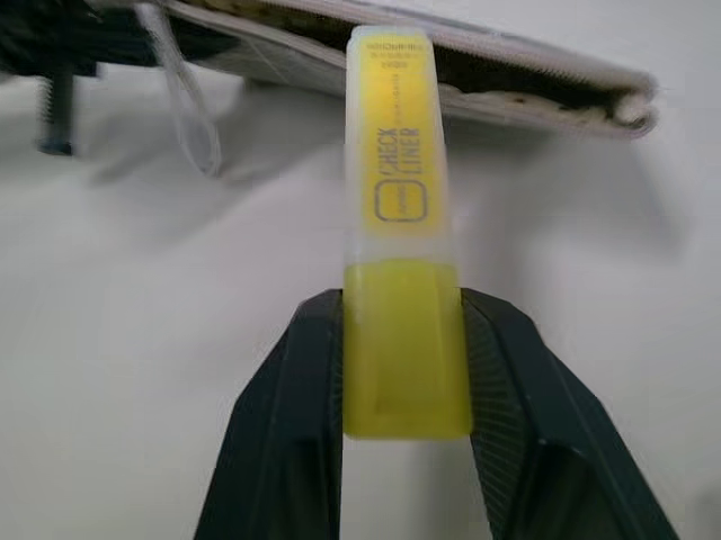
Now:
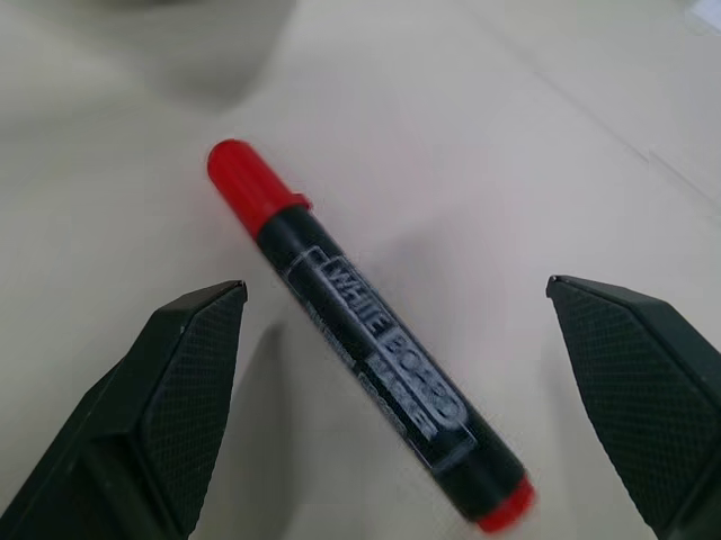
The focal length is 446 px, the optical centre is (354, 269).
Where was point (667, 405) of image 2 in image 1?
on the gripper
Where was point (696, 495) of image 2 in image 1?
on the gripper
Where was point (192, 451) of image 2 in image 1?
on the gripper
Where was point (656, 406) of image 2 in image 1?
on the gripper
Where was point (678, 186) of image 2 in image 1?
out of view
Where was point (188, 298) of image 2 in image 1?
on the gripper
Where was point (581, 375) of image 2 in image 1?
on the gripper
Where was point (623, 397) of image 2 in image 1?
on the gripper
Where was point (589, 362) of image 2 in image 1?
on the gripper
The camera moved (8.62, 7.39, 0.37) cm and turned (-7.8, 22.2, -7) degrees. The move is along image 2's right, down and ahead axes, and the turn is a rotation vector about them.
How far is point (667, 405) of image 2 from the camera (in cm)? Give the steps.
Match in image 1: it moves with the camera, so can't triangulate
Estimated depth ~ 6.5 cm
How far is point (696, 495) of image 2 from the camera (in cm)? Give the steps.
Match in image 1: it moves with the camera, so can't triangulate
Estimated depth ~ 6.0 cm
